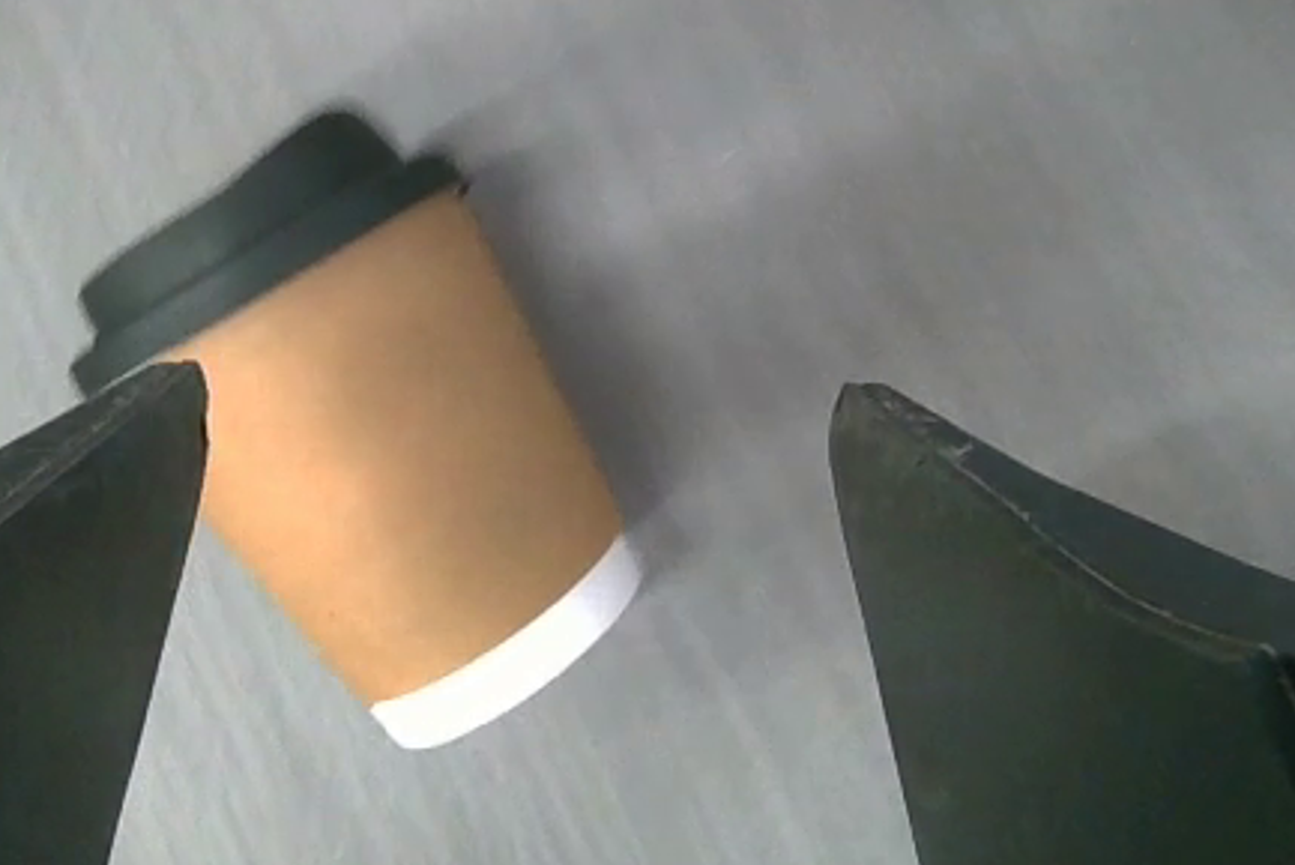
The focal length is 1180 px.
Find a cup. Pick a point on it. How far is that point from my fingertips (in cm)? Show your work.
Where the fingertips would meet: pixel (511, 409), depth ≈ 14.9 cm
Cup: pixel (405, 480), depth ≈ 21.1 cm
Ahead = object depth − fingertip depth = 21.1 − 14.9 = 6.2 cm
Right of the fingertips ≈ -2.0 cm
Down from the fingertips ≈ 2.0 cm
Straight-line distance = √(ahead² + right² + down²) = √(6.2² + (-2.0)² + 2.0²) = 6.8 cm
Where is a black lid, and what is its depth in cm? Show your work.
Location: (333, 178)
Edges: (87, 319), (392, 148)
Size in the image = √((392 − 87)² + (319 − 148)²) = 350 px
Real size ≈ 6.7 cm
Distance from the camera = focal length × real size / size in the image = 1180 × 6.7 / 350 = 22.6 cm
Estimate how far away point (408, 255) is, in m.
0.21
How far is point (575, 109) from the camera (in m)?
0.28
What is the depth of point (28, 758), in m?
0.10
